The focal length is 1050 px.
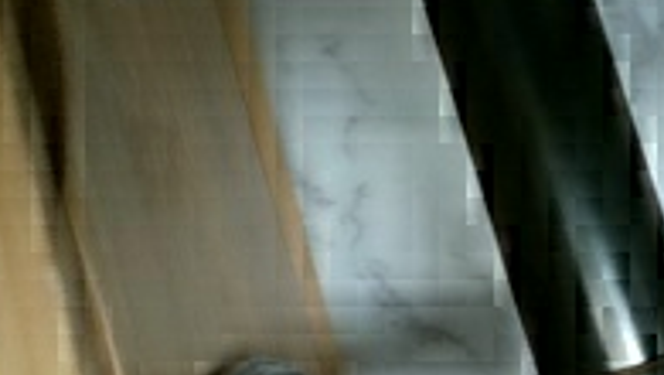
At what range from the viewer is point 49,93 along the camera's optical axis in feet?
0.322

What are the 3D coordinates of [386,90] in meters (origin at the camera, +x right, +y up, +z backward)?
(0.011, 0.021, -0.221)

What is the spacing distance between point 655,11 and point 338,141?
7.2 cm

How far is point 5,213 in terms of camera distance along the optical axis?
0.306 ft

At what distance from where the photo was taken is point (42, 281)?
93 mm

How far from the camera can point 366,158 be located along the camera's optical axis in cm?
22.1

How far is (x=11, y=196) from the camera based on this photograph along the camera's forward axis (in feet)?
0.305

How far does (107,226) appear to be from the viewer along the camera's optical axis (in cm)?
10.4

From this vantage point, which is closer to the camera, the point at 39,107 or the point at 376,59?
the point at 39,107

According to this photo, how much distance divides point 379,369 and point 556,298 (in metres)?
0.120

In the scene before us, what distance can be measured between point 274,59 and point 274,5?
1.2cm

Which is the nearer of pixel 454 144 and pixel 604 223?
pixel 604 223

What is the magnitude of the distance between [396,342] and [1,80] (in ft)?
0.458

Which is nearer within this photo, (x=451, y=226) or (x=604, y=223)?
(x=604, y=223)

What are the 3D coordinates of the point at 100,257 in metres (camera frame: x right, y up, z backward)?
(-0.021, -0.006, -0.100)

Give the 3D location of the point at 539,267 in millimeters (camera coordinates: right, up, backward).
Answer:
(21, -8, -105)

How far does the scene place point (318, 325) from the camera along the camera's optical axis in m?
0.205

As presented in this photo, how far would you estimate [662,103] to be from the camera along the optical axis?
21.3 cm

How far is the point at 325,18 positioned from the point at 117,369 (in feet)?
0.447

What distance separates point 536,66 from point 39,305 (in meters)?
0.052

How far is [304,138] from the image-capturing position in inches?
8.75
